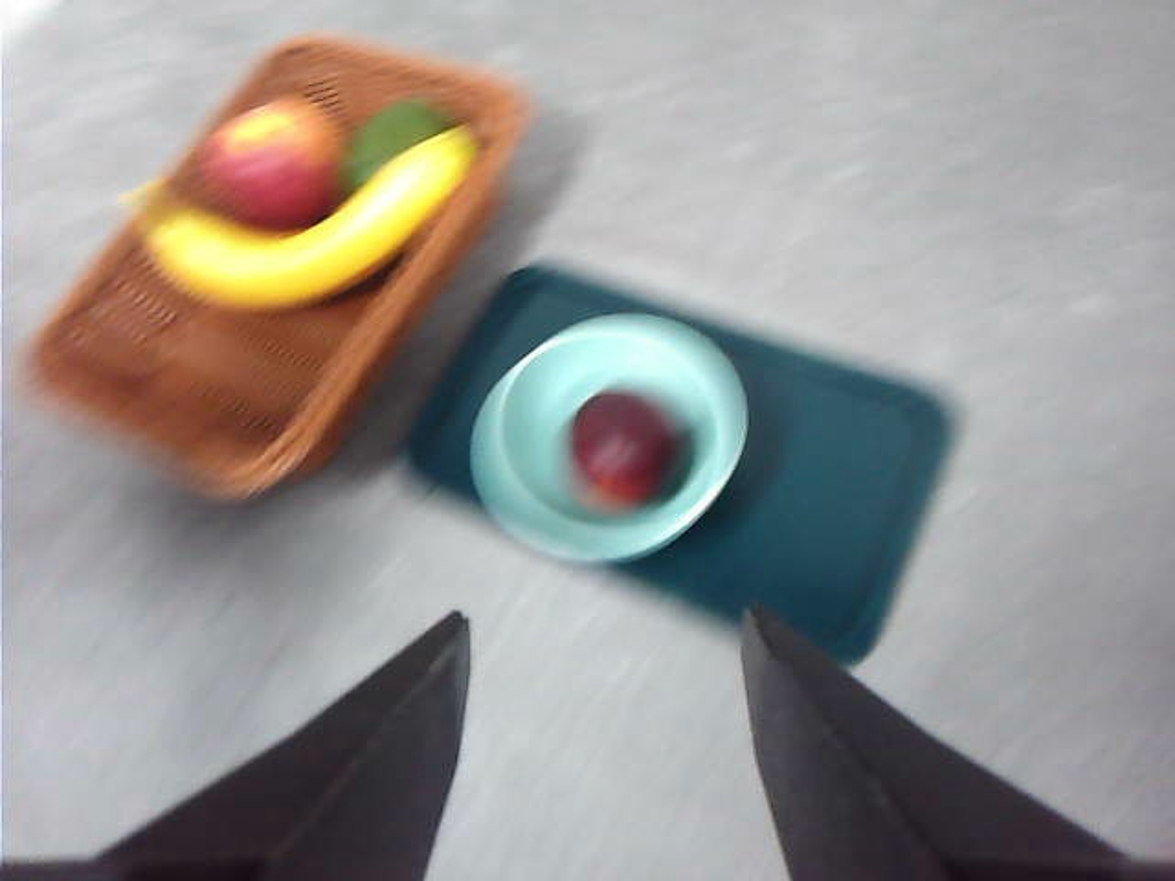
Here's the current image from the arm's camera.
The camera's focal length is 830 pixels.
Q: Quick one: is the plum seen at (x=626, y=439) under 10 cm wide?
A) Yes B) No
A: A) Yes
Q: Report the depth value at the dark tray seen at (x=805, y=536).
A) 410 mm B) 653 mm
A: A) 410 mm
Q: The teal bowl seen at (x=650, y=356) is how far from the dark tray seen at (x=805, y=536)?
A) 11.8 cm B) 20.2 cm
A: A) 11.8 cm
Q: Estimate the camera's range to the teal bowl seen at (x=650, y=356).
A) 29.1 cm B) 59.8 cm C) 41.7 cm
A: C) 41.7 cm
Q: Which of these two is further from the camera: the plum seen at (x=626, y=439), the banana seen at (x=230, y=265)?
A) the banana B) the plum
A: A) the banana
